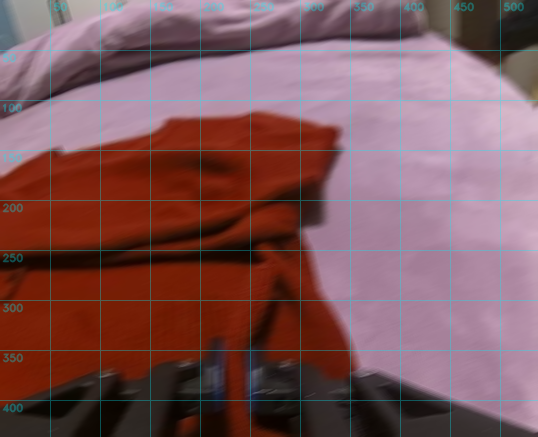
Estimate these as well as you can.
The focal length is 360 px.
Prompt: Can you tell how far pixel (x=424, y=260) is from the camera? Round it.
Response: 20 cm

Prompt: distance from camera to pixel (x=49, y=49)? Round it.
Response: 74 cm

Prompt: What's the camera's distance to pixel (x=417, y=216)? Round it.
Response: 23 cm

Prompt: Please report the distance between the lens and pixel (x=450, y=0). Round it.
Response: 262 cm

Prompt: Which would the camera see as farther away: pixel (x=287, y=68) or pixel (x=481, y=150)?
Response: Pixel (x=287, y=68)

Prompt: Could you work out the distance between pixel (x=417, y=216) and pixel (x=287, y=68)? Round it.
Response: 40 cm

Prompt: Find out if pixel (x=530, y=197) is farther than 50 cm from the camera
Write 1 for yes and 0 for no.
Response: 0

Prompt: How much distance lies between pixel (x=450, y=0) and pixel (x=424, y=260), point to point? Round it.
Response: 363 cm

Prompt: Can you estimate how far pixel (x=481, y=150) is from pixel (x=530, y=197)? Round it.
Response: 7 cm

